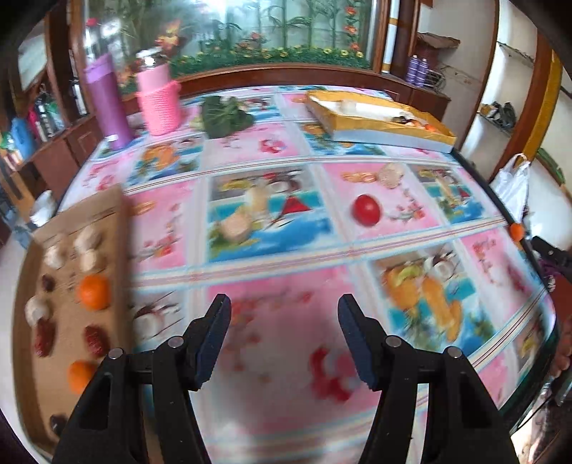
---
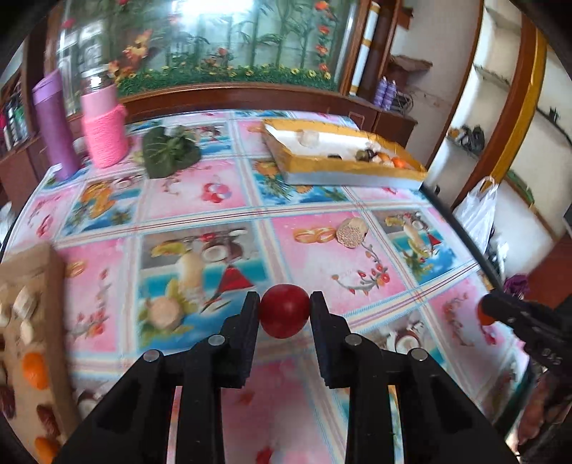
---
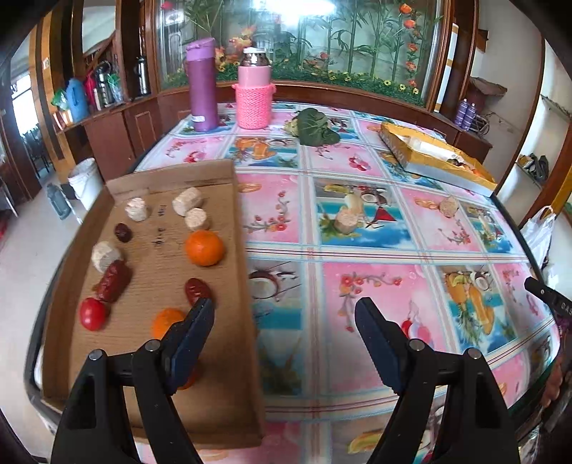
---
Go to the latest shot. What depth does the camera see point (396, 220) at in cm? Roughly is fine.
27 centimetres

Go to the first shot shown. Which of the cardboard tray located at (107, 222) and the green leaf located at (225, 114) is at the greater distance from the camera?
The green leaf

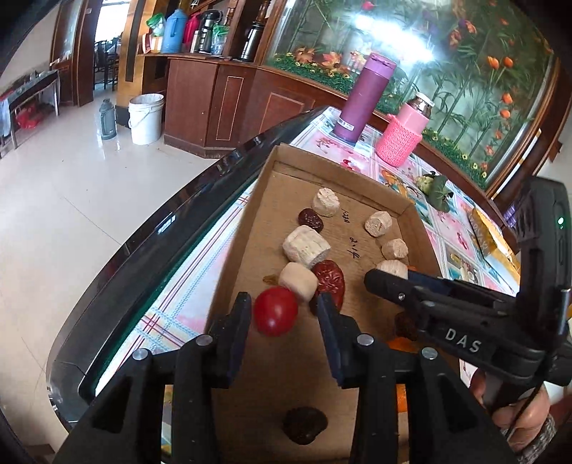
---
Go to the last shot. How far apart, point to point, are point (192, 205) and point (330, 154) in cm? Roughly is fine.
27 centimetres

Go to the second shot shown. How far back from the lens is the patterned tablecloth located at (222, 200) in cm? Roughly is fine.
26 centimetres

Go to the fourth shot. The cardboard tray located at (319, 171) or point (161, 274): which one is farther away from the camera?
The cardboard tray located at (319, 171)

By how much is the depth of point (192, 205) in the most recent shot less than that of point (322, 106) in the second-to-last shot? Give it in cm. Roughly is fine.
34 centimetres

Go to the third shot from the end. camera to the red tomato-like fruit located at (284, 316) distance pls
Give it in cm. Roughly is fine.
11 centimetres

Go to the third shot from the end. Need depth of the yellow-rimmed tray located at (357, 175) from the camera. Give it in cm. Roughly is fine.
31 centimetres

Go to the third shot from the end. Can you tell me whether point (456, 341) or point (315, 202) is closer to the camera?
Point (456, 341)

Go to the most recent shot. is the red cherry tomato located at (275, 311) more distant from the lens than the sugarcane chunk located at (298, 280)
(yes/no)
No

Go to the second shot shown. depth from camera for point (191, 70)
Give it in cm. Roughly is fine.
85 centimetres

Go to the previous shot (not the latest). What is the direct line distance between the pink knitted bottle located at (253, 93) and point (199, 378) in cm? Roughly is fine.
47 centimetres

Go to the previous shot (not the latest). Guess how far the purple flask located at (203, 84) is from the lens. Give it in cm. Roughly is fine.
35 centimetres

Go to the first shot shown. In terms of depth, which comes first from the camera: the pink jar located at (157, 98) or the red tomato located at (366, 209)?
The red tomato

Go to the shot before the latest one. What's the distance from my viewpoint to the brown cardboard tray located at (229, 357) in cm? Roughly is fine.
15 centimetres

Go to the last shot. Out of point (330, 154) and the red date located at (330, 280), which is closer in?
The red date located at (330, 280)

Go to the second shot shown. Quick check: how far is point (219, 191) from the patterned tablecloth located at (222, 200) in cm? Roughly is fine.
2 centimetres

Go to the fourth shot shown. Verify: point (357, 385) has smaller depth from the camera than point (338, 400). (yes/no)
Yes

